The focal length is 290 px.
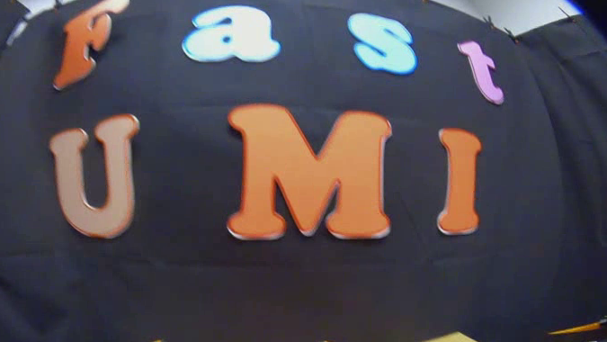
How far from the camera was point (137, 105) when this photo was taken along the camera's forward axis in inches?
21.27

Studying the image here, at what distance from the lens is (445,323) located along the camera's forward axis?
0.64 meters

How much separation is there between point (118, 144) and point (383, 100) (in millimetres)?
595

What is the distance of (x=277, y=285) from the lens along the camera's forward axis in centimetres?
55.6

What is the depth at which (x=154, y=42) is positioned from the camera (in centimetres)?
56.8

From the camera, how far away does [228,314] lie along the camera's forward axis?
525mm

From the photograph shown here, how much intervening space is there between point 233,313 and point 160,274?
0.19 m

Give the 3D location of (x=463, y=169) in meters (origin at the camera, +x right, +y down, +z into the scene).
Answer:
(0.414, -0.027, 0.663)

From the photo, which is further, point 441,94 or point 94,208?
point 441,94

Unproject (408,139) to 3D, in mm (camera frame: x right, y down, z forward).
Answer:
(248, -91, 646)

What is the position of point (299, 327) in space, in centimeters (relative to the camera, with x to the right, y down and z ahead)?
(0.5, 39.0, 55.5)

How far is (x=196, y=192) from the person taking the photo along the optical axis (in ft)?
1.78

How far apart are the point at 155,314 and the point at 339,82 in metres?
0.72

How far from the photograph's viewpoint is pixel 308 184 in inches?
22.61

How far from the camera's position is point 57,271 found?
444 millimetres

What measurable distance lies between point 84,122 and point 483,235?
1045 millimetres

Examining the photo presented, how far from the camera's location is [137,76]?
55.0 cm

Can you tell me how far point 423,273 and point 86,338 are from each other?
85.6cm

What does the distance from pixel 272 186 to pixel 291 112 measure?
7.06 inches
